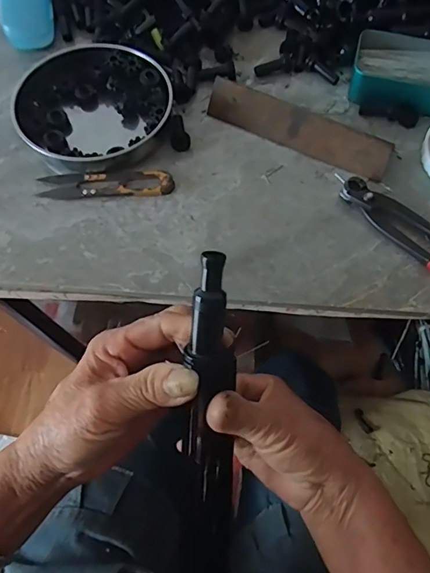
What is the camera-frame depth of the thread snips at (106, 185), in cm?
40.7
